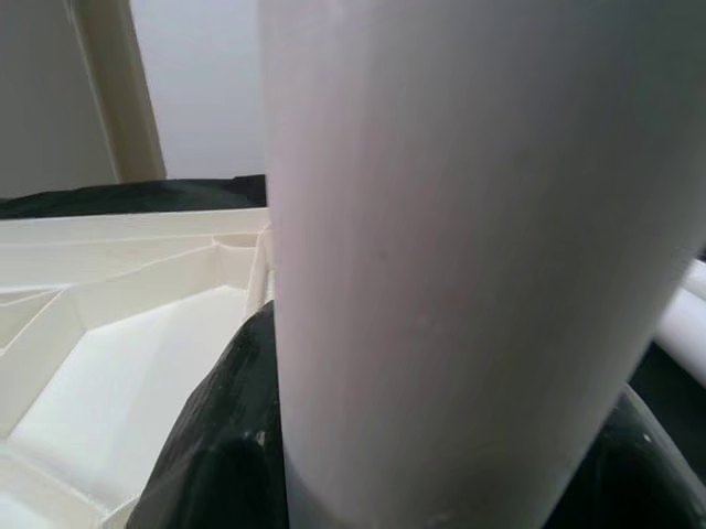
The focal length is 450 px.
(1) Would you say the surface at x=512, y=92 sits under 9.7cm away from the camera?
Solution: Yes
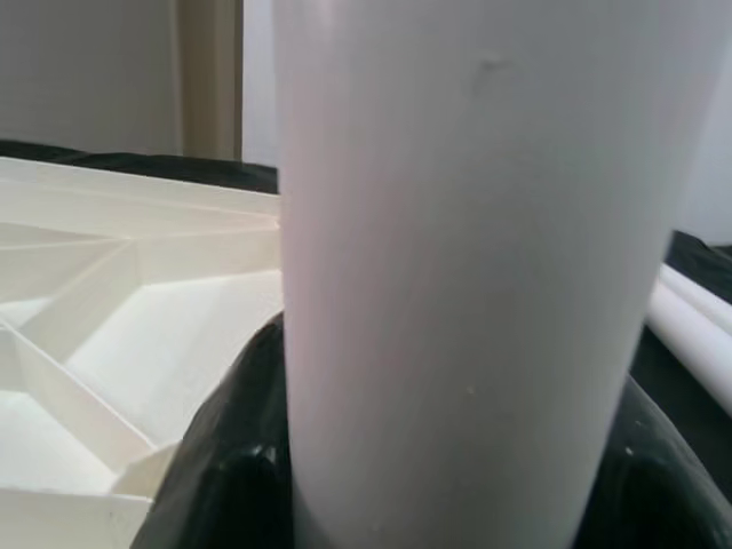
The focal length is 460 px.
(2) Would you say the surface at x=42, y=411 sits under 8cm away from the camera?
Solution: No
